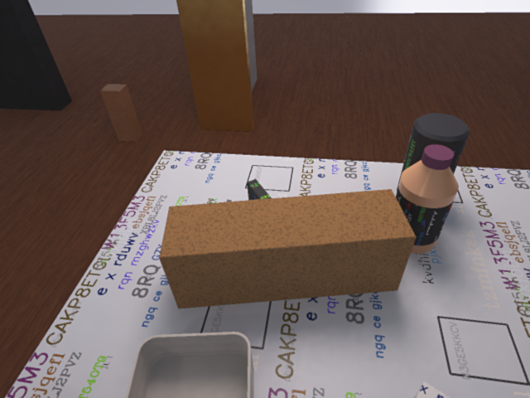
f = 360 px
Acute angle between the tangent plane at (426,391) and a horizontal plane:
0°
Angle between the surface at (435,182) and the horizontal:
55°
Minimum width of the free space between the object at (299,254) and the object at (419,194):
1.6 cm
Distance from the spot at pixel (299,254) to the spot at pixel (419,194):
15.5 cm
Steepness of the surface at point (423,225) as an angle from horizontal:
90°
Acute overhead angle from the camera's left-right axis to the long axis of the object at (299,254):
4°
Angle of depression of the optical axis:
42°
